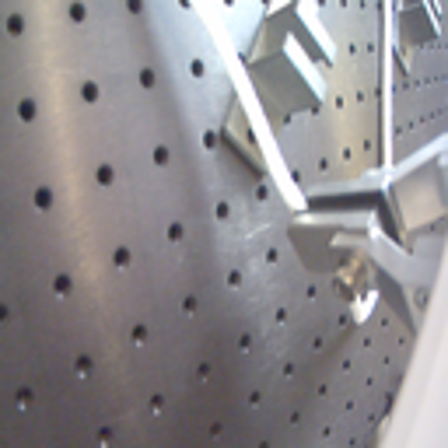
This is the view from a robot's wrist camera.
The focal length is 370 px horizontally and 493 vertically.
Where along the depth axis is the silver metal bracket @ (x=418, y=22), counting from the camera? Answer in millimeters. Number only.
251

